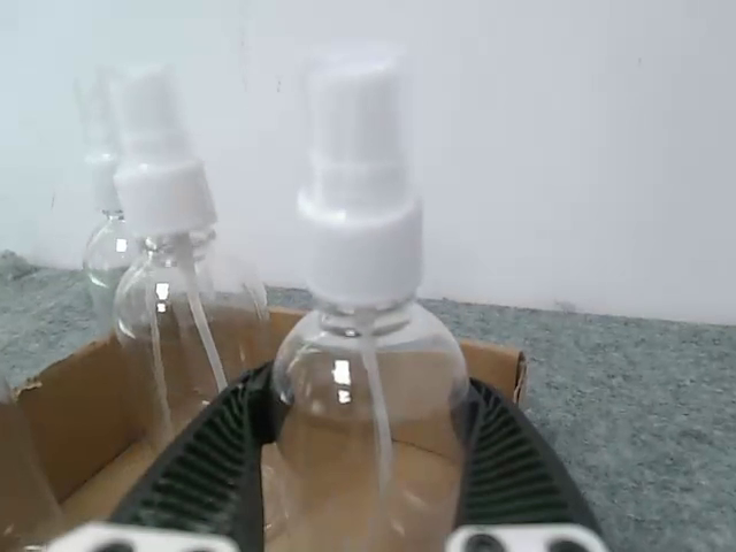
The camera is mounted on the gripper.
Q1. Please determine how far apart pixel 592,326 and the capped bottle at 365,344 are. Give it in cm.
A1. 25.1

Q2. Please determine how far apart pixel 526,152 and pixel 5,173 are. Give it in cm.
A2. 39.7

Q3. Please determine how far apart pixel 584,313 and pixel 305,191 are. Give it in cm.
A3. 19.7

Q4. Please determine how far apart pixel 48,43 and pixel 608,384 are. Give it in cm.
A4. 41.5

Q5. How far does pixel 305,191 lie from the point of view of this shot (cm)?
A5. 34.6

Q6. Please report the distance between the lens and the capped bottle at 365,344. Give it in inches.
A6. 4.0

